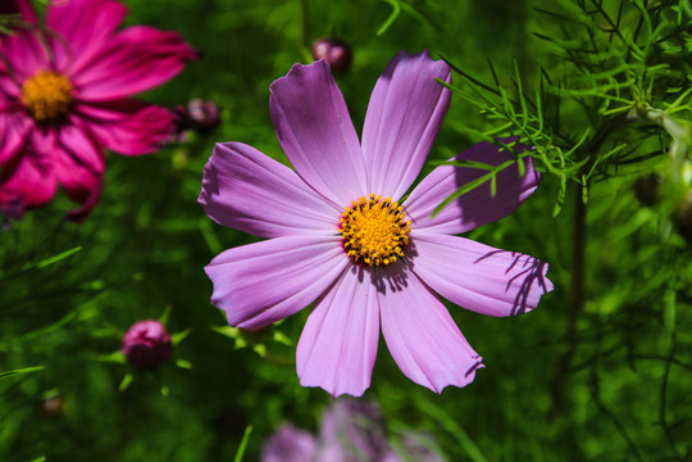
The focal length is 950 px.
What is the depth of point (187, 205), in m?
0.30
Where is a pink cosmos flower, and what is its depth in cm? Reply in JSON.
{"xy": [365, 230], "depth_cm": 20.3}
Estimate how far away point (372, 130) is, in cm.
20.0
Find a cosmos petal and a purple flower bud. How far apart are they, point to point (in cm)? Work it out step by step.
Cosmos petal: at (404, 121), depth ≈ 19.7 cm
Purple flower bud: at (146, 344), depth ≈ 21.3 cm
Difference in the image plane ≈ 7.5 cm
Depth difference = 21.3 - 19.7 = 1.6 cm
Total distance = √(difference in the image plane² + depth difference²) = √(7.5² + 1.6²) = 7.7 cm
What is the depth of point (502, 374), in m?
0.27
